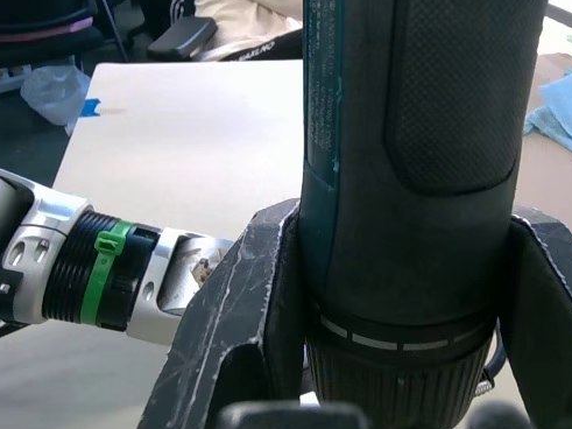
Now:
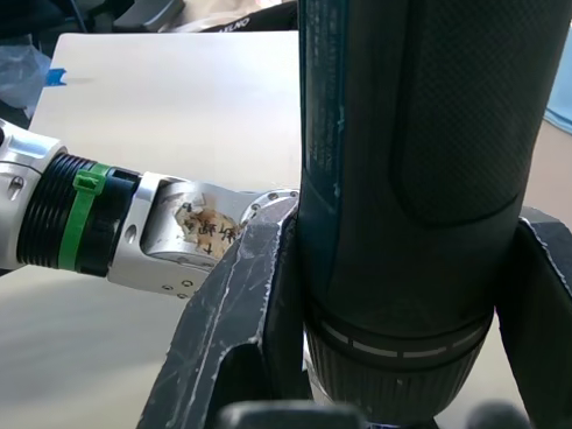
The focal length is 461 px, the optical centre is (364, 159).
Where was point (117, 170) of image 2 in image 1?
[137, 228]
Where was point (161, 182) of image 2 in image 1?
[179, 238]
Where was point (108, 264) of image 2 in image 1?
[127, 320]
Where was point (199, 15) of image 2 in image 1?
[230, 39]
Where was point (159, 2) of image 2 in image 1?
[193, 27]
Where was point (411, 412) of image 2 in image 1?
on the gripper
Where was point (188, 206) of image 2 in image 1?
[205, 262]
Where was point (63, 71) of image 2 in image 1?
[97, 102]
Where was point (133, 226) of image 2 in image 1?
[151, 283]
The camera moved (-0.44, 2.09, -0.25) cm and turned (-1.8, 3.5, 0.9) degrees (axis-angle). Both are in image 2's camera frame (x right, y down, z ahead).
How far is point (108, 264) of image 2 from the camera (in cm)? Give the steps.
In image 1: (127, 320)
Lens distortion: small
Corrected for the turn = (127, 320) rotated by (1.8, -3.5, -0.9) degrees = (96, 313)
Parallax in y = 313 − 264 = 49 px
Pixels from centre = 313 − 159 = 154 px
Depth = (focal length × move down − pixels from centre × move ahead) ÷ parallax = (461 × 2.09 − 154 × (-0.25)) ÷ 49 = (963.49 − (-38.5)) ÷ 49 = 1001.99 ÷ 49 = 20.4 cm
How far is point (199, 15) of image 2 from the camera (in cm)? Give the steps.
In image 1: (230, 39)
Lens distortion: small
Corrected for the turn = (230, 39) rotated by (1.8, -3.5, -0.9) degrees = (195, 23)
Parallax in y = 23 − 15 = 8 px, too small to triangulate
Estimated depth ≈ 103.1 cm
